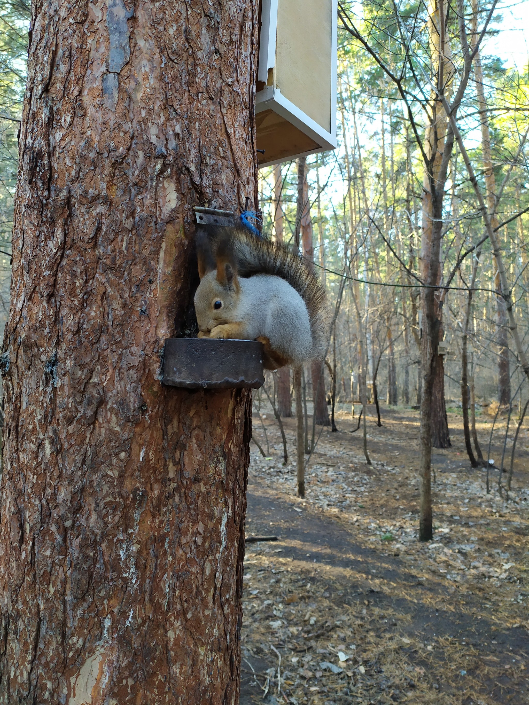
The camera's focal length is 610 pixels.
| the squirrel @ column 260, row 296 to the rusty metal feeder dish @ column 213, row 364 dist | 133 millimetres |
| nearer the camera, the surface at column 114, row 270 or the surface at column 240, row 161 | the surface at column 114, row 270 |
| Euclidean the surface at column 153, row 244–the surface at column 194, row 411 | 219 millimetres |
| d(the surface at column 114, row 270, the surface at column 240, row 161) | 258 millimetres |
| the rusty metal feeder dish depth (from camera) | 723 millimetres |
